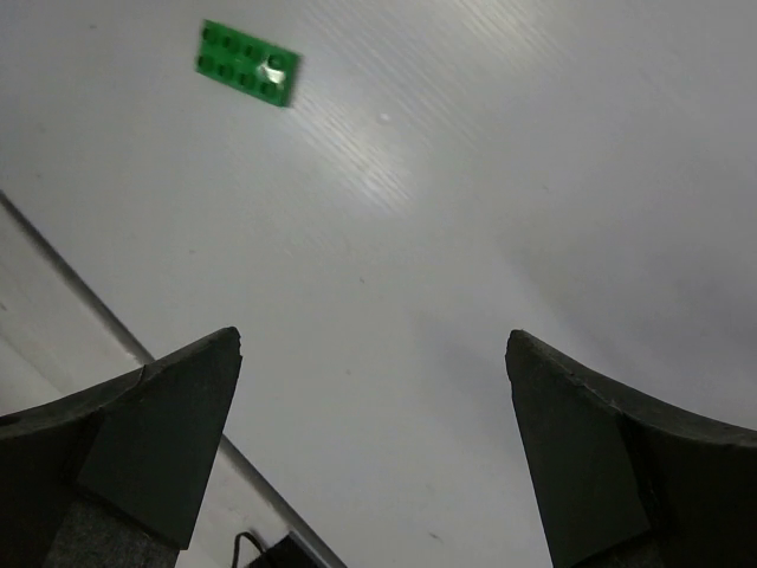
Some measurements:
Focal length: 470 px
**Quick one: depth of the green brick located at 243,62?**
Somewhere near 27.7 centimetres.

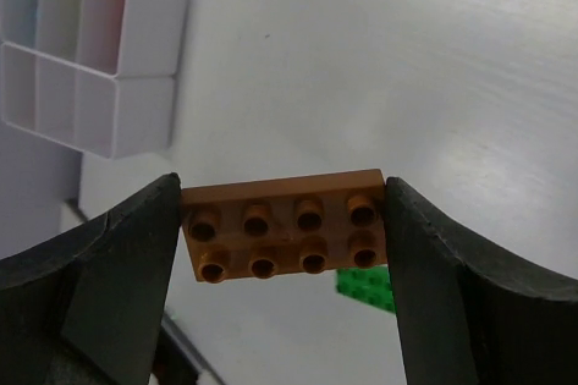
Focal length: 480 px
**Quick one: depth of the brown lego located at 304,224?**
Somewhere near 14.5 centimetres.

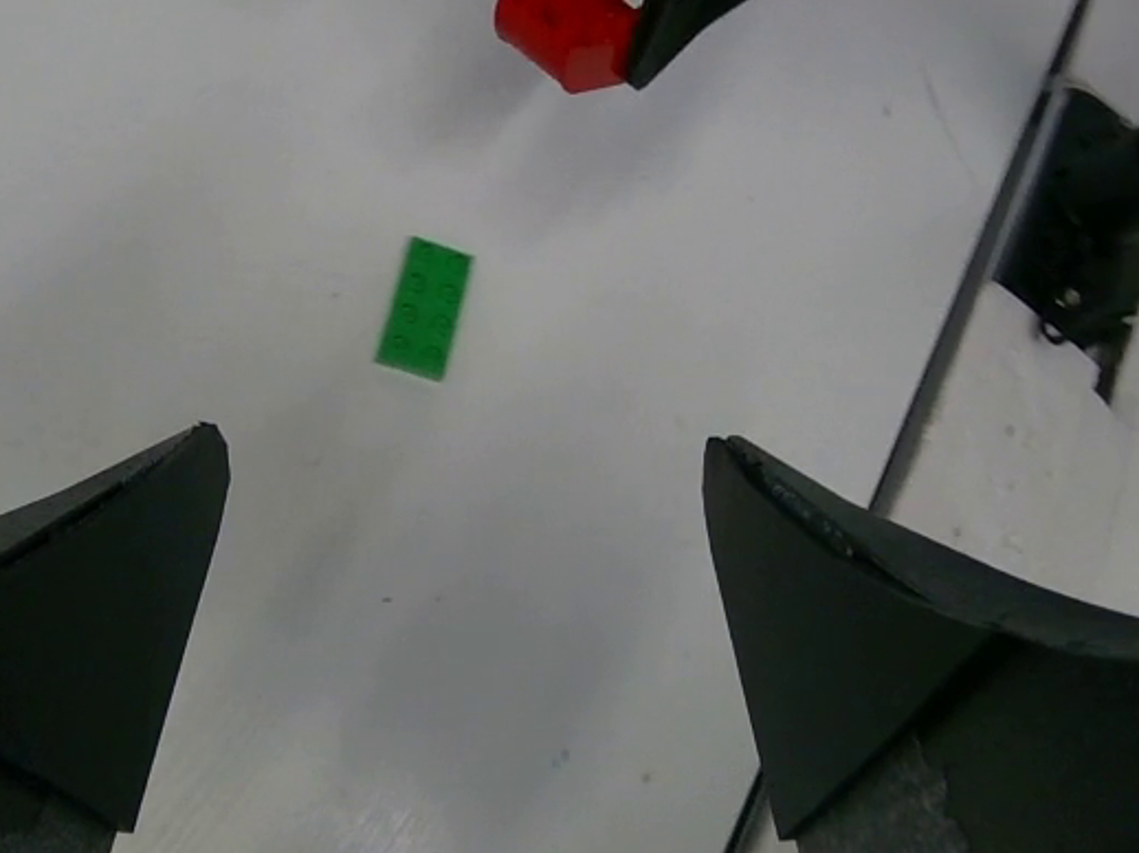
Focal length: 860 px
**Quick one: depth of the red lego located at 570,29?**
Somewhere near 25.2 centimetres.

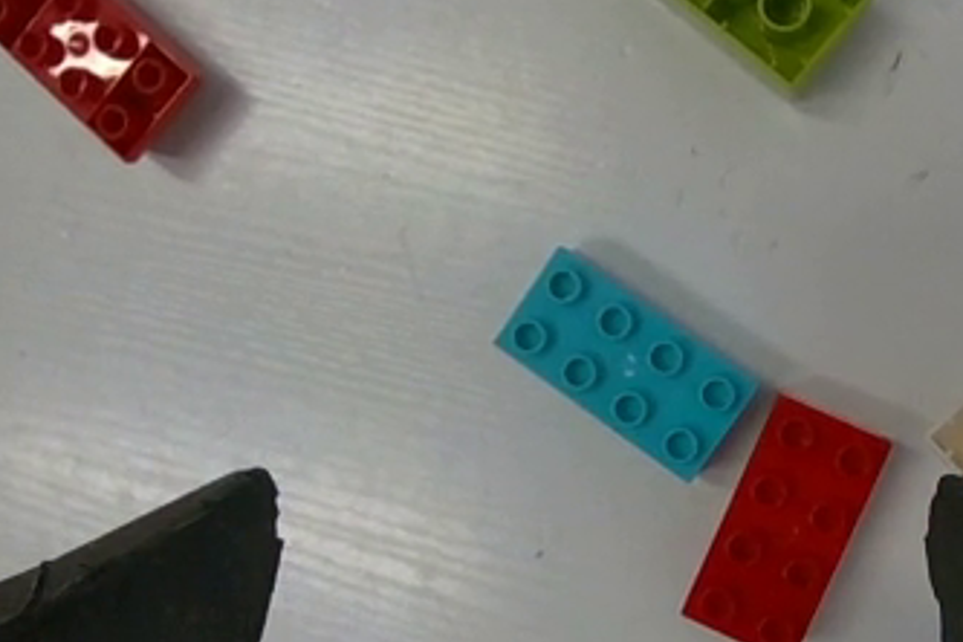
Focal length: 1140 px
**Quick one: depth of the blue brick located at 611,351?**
Somewhere near 29.4 centimetres.

